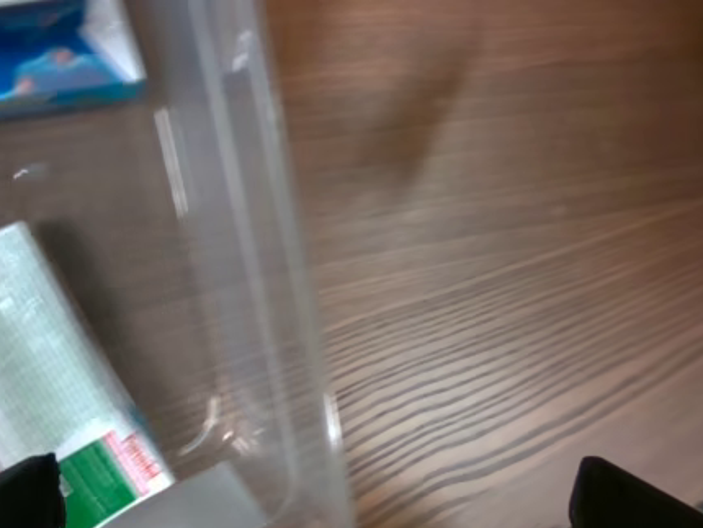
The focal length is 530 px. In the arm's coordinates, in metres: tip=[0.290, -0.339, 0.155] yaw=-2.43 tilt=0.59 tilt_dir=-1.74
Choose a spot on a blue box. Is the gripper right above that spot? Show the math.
Blue box: at (10, 59)
Where the gripper would land: (148, 338)
Error right in the image ≈ -0.049 m
Error up in the image ≈ 0.103 m
Image right, in the arm's axes = (cos(yaw), sin(yaw)) = (cos(-2.43), sin(-2.43)) = (-0.757, -0.653)
Image up, in the arm's axes = (-sin(yaw), cos(yaw)) = (0.653, -0.757)
Move = error right × image right + error up × image up = -0.049 × (-0.757, -0.653) + 0.103 × (0.653, -0.757) = (0.104, -0.046) m
Goal = tip + move = (0.290, -0.339) + (0.104, -0.046) = (0.394, -0.385) m
Length of the move = √(0.104² + (-0.046)²) = 0.114 m
Lined up (within 0.02 m)? 0.114 ≥ 0.02, so no
